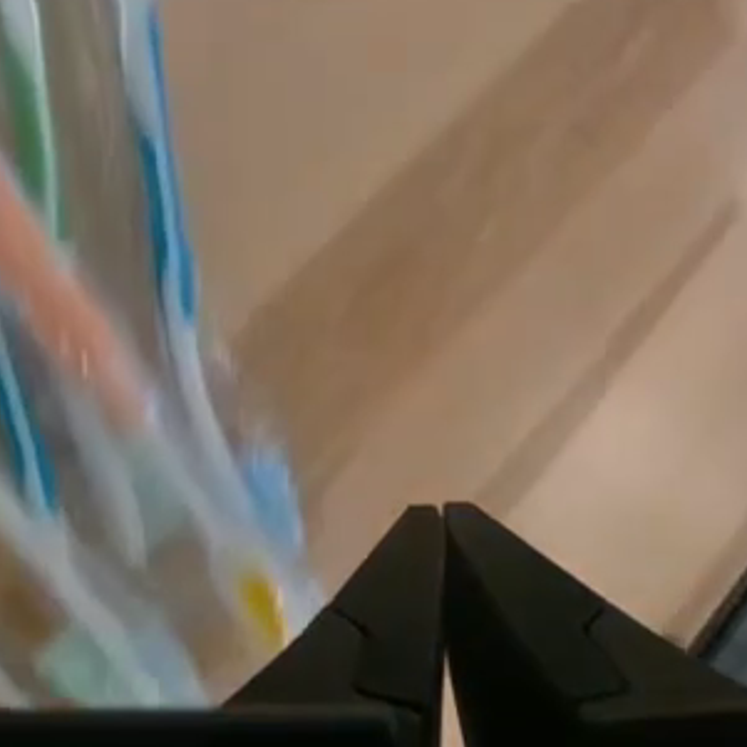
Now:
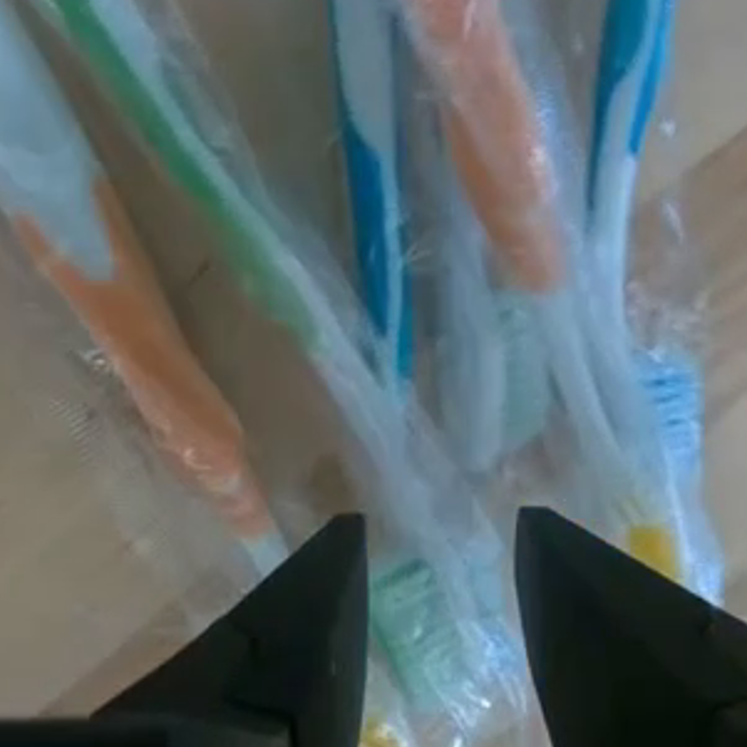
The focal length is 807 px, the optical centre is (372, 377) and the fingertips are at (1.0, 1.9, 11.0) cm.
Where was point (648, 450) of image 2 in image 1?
[252, 530]
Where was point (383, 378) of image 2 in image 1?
[36, 513]
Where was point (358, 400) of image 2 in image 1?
[19, 531]
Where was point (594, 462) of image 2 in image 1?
[216, 544]
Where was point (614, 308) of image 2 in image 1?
[208, 433]
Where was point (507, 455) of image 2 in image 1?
[150, 550]
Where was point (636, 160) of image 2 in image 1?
[194, 325]
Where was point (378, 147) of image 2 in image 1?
out of view
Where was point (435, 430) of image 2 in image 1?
[92, 545]
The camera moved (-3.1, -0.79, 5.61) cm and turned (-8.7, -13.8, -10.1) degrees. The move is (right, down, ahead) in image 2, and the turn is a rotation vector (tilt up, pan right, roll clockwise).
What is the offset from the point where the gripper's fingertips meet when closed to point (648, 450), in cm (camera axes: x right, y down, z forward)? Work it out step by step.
Same point in image 1: (252, 530)
Lens distortion: small
Corrected for the turn = (252, 530) rotated by (8.7, 13.8, 10.1) degrees = (434, 399)
Shift in x = 434 − 648 = -214 px
Pixels from centre = 434 − 372 = 62 px
Depth = (focal length × move right − pixels from centre × move ahead) / shift = (807 × (-3.1) − 62 × 5.61) / (-214) = (-2501.7 − 347.82) / (-214) = -2849.52 / (-214) = 13.3 cm
Right of the camera = (x − centre x) × depth / focal length = (648 − 372) × 13.3 / 807 = 4.5 cm
Down from the camera = (y − centre y) × depth / focal length = (450 − 377) × 13.3 / 807 = 1.2 cm
Offset = (right, down, depth) − fingertips = (4.5, 1.2, 13.3) − (1.0, 1.9, 11.0) = (3.5, -0.7, 2.3) cm
Would the fingertips close on that exact spot? no
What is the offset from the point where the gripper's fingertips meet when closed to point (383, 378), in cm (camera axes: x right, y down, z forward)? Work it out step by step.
Same point in image 1: (36, 513)
Lens distortion: small
Corrected for the turn = (36, 513) rotated by (8.7, 13.8, 10.1) degrees = (242, 344)
Shift in x = 242 − 383 = -141 px
Pixels from centre = 242 − 372 = -130 px
Depth = (focal length × move right − pixels from centre × move ahead) / shift = (807 × (-3.1) − (-130) × 5.61) / (-141) = (-2501.7 − (-729.3)) / (-141) = -1772.4 / (-141) = 12.6 cm
Right of the camera = (x − centre x) × depth / focal length = (383 − 372) × 12.6 / 807 = 0.2 cm
Down from the camera = (y − centre y) × depth / focal length = (378 − 377) × 12.6 / 807 = 0.0 cm
Offset = (right, down, depth) − fingertips = (0.2, 0.0, 12.6) − (1.0, 1.9, 11.0) = (-0.8, -1.9, 1.6) cm
Would the fingertips close on that exact spot? no
